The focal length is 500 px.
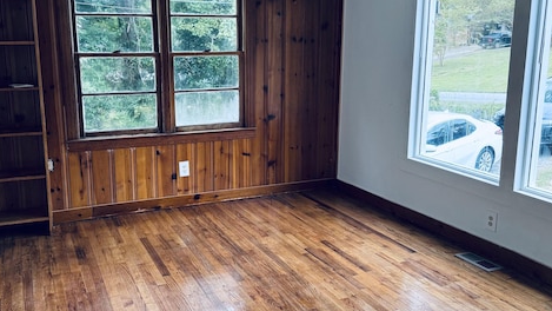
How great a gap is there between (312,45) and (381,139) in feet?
3.69

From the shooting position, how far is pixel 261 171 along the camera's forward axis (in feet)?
15.6

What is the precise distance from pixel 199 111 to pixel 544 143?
263cm

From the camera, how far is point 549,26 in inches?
118

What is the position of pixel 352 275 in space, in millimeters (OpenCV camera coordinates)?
(474, 744, 3174)

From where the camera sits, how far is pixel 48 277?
304 cm

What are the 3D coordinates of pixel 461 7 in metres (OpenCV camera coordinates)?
(1.31, -1.04, 3.61)

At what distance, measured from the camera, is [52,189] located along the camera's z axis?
3.89 metres

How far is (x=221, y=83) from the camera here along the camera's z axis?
4434mm

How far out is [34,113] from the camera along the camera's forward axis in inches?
148

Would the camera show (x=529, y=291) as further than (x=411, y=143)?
No

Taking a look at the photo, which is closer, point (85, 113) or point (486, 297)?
point (486, 297)

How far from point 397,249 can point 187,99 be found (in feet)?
6.89

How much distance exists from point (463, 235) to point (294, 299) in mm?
1472

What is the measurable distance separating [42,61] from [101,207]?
1.27 meters

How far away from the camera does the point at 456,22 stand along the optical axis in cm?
368

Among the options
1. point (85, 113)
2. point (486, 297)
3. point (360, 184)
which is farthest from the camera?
point (360, 184)

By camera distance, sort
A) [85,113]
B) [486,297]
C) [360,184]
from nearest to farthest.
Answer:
[486,297] < [85,113] < [360,184]

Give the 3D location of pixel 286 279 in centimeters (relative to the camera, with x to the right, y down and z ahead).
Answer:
(6, 76, 309)

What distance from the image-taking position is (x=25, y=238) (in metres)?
3.63

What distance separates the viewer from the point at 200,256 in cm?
341

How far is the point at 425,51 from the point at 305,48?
120cm

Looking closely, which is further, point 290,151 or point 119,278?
point 290,151
